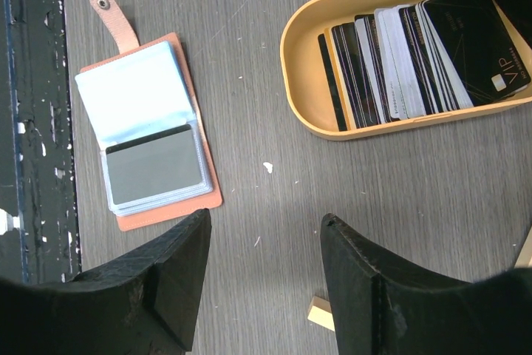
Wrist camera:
(1) how far forward along the tool axis is the tray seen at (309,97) relative to the finger tips
I need it in cm.
Solution: 14.2 centimeters.
(2) What's the horizontal offset of the tray from the tool tip in this view (cm)?
Solution: Right: 3.7 centimeters.
